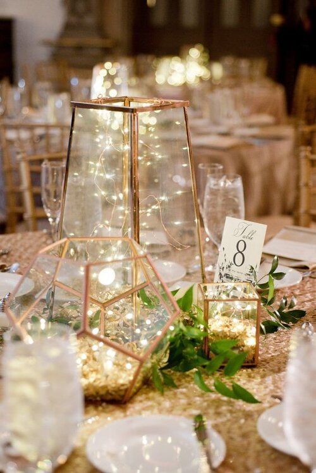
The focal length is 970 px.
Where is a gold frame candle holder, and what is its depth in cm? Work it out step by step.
Location: (134, 179)
Edge pixels: (97, 99), (181, 277)
Size in pixels = √((181 − 97)² + (277 − 99)²) = 197 px
Physical size ≈ 30.1 cm
Depth = focal length × physical size ÷ size in pixels = 970 × 30.1 ÷ 197 = 148.2 cm
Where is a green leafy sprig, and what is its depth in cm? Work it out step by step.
Location: (197, 358)
Edge pixels: (174, 325), (249, 402)
Size in pixels = √((249 − 174)² + (402 − 325)²) = 107 px
Physical size ≈ 14.3 cm
Depth = focal length × physical size ÷ size in pixels = 970 × 14.3 ÷ 107 = 129.6 cm
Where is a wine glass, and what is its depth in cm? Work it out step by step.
Location: (201, 193)
Edge pixels: (206, 162), (208, 270)
Size in pixels = √((208 − 206)² + (270 − 162)²) = 108 px
Physical size ≈ 21.4 cm
Depth = focal length × physical size ÷ size in pixels = 970 × 21.4 ÷ 108 = 192.2 cm
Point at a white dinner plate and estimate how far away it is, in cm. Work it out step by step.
Location: (151, 446)
Edge pixels: (86, 446), (224, 446)
Size in pixels = 224 − 86 = 138 px
Physical size ≈ 16.3 cm
Depth = focal length × physical size ÷ size in pixels = 970 × 16.3 ÷ 138 = 114.6 cm
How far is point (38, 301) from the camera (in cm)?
135.7
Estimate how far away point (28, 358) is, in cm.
105.6
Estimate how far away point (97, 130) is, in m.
1.492
